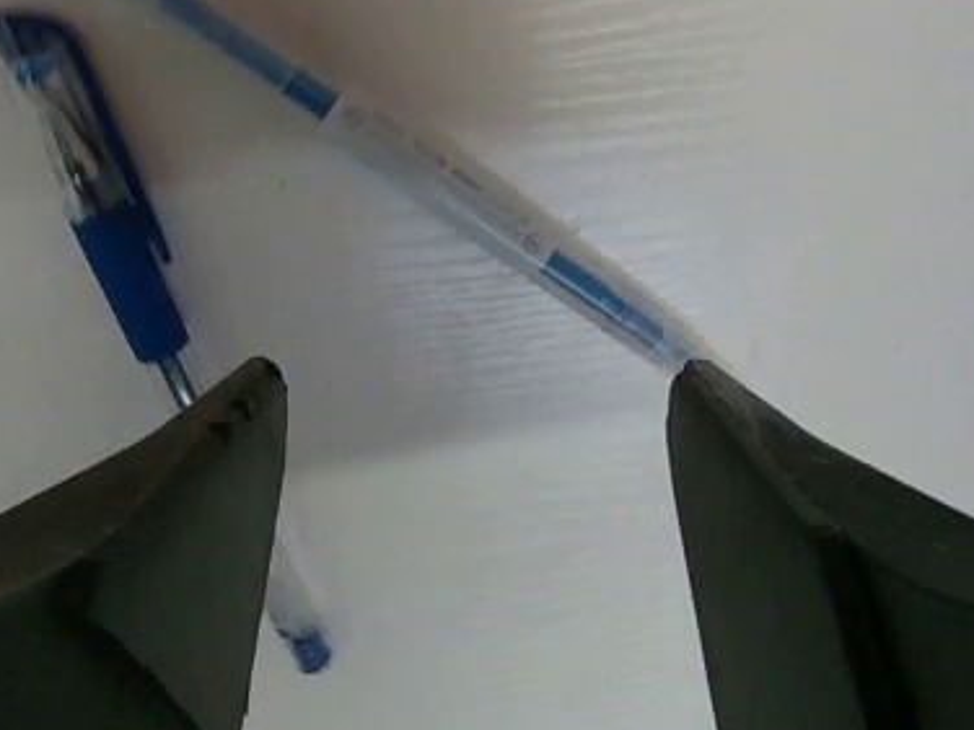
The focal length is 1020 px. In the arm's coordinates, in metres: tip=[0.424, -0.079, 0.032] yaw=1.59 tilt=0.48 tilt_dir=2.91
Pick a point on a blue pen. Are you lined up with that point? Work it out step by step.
Blue pen: pixel (110, 213)
Spot straight below the gripper: (444, 250)
Gap right in the image ≈ -0.059 m
Gap up in the image ≈ 0.013 m
Image right, in the arm's axes = (cos(yaw), sin(yaw)) = (cos(1.59), sin(1.59)) = (-0.019, 1.000)
Image up, in the arm's axes = (-sin(yaw), cos(yaw)) = (-1.000, -0.019)
Move = gap right × image right + gap up × image up = -0.059 × (-0.019, 1.000) + 0.013 × (-1.000, -0.019) = (-0.012, -0.059) m
Target = tip + move = (0.424, -0.079) + (-0.012, -0.059) = (0.412, -0.138) m
Distance to move = √((-0.012)² + (-0.059)²) = 0.060 m
Lined up (within 0.02 m)? 0.060 ≥ 0.02, so no
